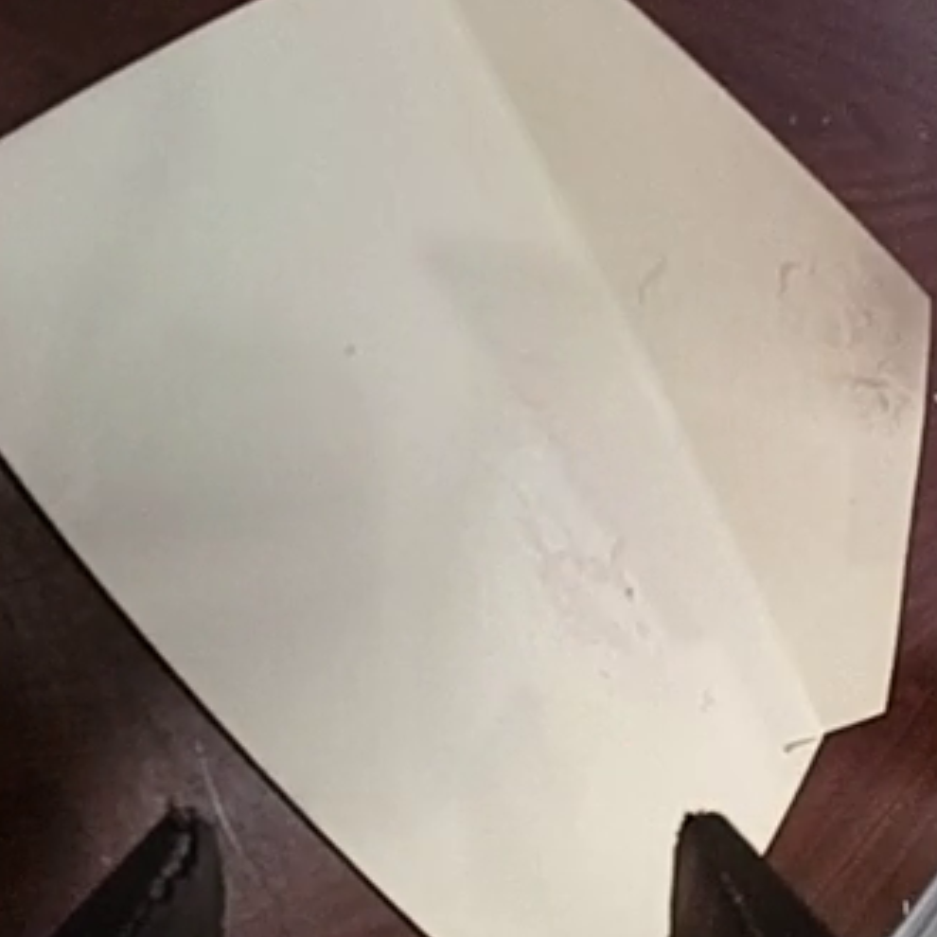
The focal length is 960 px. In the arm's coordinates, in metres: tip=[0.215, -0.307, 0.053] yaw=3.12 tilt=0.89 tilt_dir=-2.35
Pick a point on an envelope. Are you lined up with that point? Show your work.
Envelope: at (433, 359)
Spot straight below the gripper: (241, 775)
Offset right in the image: about 0.033 m
Offset up in the image: about 0.065 m
Image right, in the arm's axes = (cos(yaw), sin(yaw)) = (cos(3.12), sin(3.12)) = (-1.000, 0.022)
Image up, in the arm's axes = (-sin(yaw), cos(yaw)) = (-0.022, -1.000)
Move = offset right * image right + offset up * image up = 0.033 * (-1.000, 0.022) + 0.065 * (-0.022, -1.000) = (-0.034, -0.064) m
New position = tip + move = (0.215, -0.307) + (-0.034, -0.064) = (0.181, -0.371) m
Length of the move = sqrt((-0.034)^2 + (-0.064)^2) = 0.072 m
Lined up (within 0.02 m)? 0.072 >= 0.02, so no
